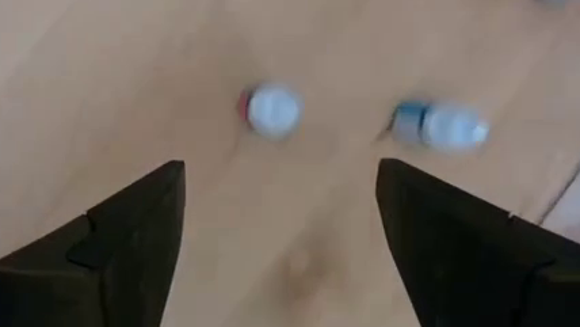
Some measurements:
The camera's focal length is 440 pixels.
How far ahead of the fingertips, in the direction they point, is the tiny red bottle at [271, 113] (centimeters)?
5.8 cm
